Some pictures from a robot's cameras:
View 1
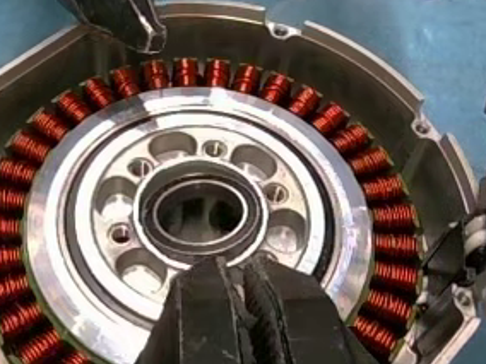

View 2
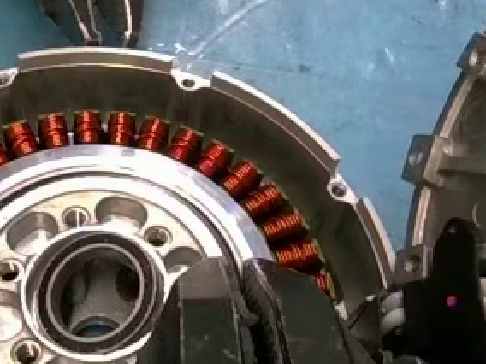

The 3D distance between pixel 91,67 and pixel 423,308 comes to 7.2 centimetres.
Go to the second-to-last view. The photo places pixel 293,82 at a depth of 14.6 centimetres.
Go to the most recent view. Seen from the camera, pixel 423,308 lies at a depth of 10.0 centimetres.
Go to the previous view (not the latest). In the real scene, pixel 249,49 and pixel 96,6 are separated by 3.7 centimetres, point to point.
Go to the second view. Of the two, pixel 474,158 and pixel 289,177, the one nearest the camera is pixel 474,158.
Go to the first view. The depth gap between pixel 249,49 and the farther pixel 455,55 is 6.5 centimetres.
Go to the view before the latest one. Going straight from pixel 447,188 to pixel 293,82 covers 3.9 centimetres.
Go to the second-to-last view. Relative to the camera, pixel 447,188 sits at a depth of 12.9 centimetres.
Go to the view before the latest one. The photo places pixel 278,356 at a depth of 7.0 centimetres.
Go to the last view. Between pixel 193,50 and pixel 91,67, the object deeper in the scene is pixel 193,50.
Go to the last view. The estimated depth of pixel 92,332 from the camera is 11.2 centimetres.
